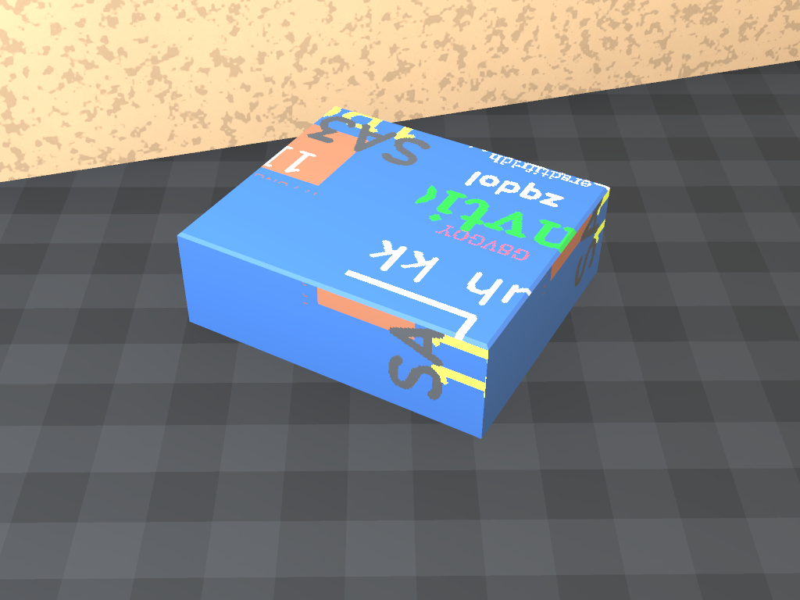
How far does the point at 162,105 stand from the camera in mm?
330

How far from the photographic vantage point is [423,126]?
0.36 m

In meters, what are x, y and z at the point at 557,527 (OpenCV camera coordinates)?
(0.033, 0.048, 0.234)

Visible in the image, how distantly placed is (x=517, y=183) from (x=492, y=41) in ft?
0.28

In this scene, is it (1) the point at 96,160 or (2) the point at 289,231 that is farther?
(1) the point at 96,160

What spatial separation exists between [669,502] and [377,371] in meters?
0.07

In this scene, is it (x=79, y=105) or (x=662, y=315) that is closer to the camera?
(x=662, y=315)

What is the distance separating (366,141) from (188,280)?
6.3 centimetres

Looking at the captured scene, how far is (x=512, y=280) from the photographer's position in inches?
9.95

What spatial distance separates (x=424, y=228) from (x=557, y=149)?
99 millimetres

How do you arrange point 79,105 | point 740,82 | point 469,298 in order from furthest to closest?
point 740,82, point 79,105, point 469,298

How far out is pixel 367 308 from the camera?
0.25 m

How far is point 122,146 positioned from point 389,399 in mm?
129

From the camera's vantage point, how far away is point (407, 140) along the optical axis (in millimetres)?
300

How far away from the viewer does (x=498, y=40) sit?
1.152 ft

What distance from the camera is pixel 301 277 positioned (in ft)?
0.83

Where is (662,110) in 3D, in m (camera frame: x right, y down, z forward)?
(0.088, -0.063, 0.371)

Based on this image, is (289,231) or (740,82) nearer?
(289,231)

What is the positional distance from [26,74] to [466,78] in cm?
13.4

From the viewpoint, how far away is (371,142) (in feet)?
0.98

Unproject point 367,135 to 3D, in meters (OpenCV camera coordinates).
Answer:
(-0.009, -0.045, 0.301)

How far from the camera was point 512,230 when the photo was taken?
26.8 centimetres

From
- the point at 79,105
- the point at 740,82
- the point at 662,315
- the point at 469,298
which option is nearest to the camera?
the point at 469,298
